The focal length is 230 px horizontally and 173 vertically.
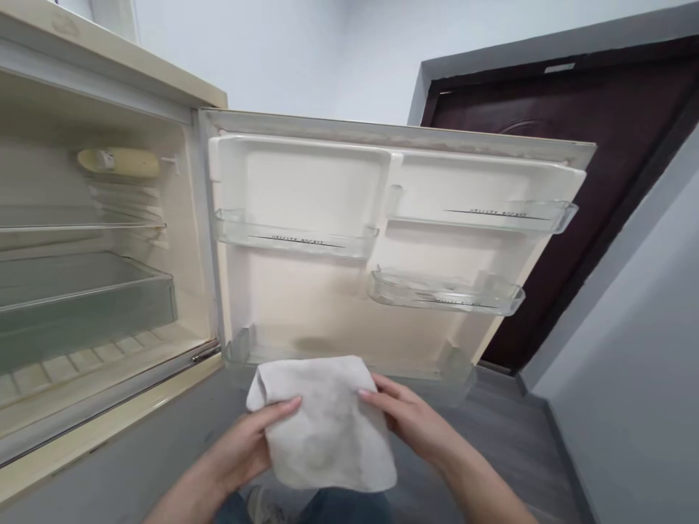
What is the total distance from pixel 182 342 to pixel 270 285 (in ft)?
0.961

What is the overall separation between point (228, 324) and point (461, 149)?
469 mm

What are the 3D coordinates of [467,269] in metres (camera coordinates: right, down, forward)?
(0.194, 0.016, 0.386)

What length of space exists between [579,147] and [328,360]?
1.549 ft

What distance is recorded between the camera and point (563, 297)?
1298 millimetres

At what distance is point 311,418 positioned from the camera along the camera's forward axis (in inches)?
9.40

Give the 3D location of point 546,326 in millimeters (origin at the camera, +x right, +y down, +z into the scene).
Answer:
(1153, 501, 1397)

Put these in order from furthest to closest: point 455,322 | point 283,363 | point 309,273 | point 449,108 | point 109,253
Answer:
point 449,108 → point 109,253 → point 455,322 → point 309,273 → point 283,363

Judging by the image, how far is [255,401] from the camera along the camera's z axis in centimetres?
24.4

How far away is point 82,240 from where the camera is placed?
1.858 ft

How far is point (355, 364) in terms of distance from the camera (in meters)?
0.281

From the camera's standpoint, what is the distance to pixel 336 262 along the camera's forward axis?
1.233 feet

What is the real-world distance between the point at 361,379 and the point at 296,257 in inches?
9.56

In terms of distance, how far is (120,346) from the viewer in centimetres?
43.6

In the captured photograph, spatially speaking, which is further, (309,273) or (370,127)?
(309,273)

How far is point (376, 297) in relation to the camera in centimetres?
31.1

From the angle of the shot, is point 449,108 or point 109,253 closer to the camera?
point 109,253

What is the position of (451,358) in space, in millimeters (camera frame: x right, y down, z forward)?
(189, 237, 431)

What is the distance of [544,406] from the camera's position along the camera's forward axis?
132.1cm

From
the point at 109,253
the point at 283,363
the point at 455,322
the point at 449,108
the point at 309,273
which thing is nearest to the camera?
the point at 283,363

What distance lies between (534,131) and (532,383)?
1767 millimetres

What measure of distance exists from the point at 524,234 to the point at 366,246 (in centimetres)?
20.7
